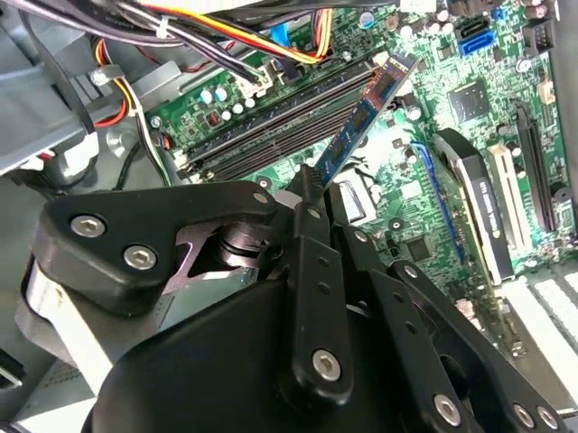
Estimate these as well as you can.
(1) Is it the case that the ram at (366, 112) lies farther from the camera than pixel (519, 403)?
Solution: yes
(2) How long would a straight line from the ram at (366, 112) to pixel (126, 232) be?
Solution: 11.5cm
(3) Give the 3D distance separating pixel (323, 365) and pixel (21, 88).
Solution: 18.2cm
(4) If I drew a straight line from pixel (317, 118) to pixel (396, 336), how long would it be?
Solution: 17.7cm
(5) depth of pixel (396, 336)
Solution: 8.1cm
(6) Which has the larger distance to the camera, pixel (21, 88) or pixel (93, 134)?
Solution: pixel (93, 134)
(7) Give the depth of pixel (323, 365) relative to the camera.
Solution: 6.5cm
